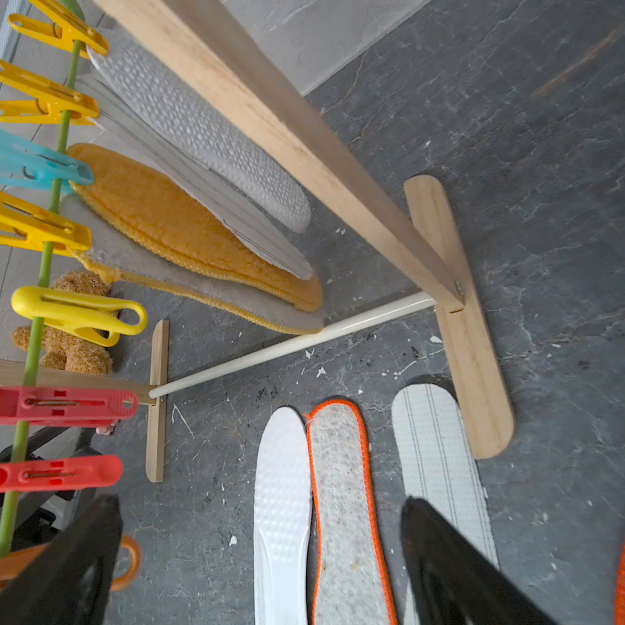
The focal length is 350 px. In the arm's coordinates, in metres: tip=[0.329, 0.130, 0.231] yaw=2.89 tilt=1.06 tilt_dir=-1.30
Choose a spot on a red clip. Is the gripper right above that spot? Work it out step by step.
Red clip: pixel (94, 472)
Going straight down, the gripper lands at: (477, 488)
Error right in the image ~ -0.094 m
Error up in the image ~ 0.009 m
Image right, in the arm's axes = (cos(yaw), sin(yaw)) = (cos(2.89), sin(2.89)) = (-0.969, 0.249)
Image up, in the arm's axes = (-sin(yaw), cos(yaw)) = (-0.249, -0.969)
Move = error right * image right + error up * image up = -0.094 * (-0.969, 0.249) + 0.009 * (-0.249, -0.969) = (0.089, -0.032) m
Goal = tip + move = (0.329, 0.130) + (0.089, -0.032) = (0.418, 0.098) m
Distance to move = sqrt(0.089**2 + (-0.032)**2) = 0.095 m
Lined up (within 0.02 m)? 0.095 >= 0.02, so no
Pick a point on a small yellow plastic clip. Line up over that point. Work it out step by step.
Small yellow plastic clip: pixel (59, 98)
Going straight down, the gripper lands at: (477, 488)
Error right in the image ~ -0.102 m
Error up in the image ~ 0.184 m
Image right, in the arm's axes = (cos(yaw), sin(yaw)) = (cos(2.89), sin(2.89)) = (-0.969, 0.249)
Image up, in the arm's axes = (-sin(yaw), cos(yaw)) = (-0.249, -0.969)
Move = error right * image right + error up * image up = -0.102 * (-0.969, 0.249) + 0.184 * (-0.249, -0.969) = (0.053, -0.204) m
Goal = tip + move = (0.329, 0.130) + (0.053, -0.204) = (0.382, -0.074) m
Distance to move = sqrt(0.053**2 + (-0.204)**2) = 0.211 m
Lined up before moving (within 0.02 m)? 0.211 >= 0.02, so no
